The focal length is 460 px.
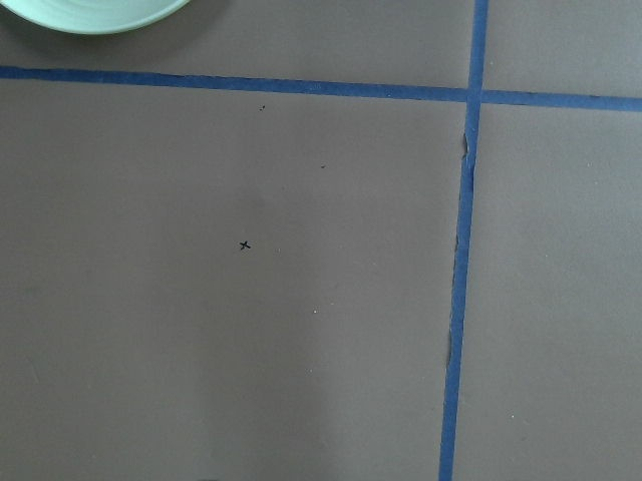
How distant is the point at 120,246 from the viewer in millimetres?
365

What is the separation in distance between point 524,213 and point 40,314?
15.17 inches

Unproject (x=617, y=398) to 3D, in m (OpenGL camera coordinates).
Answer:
(0.223, -0.121, -0.350)

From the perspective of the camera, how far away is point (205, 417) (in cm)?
36.5

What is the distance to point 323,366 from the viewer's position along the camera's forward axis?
360 millimetres

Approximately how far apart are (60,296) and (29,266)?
0.035m

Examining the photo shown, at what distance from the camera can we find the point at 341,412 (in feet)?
1.180

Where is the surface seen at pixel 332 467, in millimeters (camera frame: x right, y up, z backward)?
(8, -178, -361)

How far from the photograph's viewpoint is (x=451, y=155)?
0.351m

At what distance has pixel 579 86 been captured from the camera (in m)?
0.346

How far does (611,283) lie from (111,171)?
393 mm

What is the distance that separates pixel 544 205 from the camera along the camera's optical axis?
0.349 metres

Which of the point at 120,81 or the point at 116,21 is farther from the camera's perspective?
the point at 120,81

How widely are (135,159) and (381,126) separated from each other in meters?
0.193

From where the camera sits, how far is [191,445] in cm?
36.6

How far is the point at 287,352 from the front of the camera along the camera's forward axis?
361 mm

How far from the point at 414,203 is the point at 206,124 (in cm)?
17.2

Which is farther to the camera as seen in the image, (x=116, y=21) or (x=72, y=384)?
(x=72, y=384)

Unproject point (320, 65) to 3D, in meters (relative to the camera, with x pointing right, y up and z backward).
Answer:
(-0.001, 0.133, -0.355)

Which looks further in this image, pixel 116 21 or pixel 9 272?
pixel 9 272

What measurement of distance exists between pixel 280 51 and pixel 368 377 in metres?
0.260
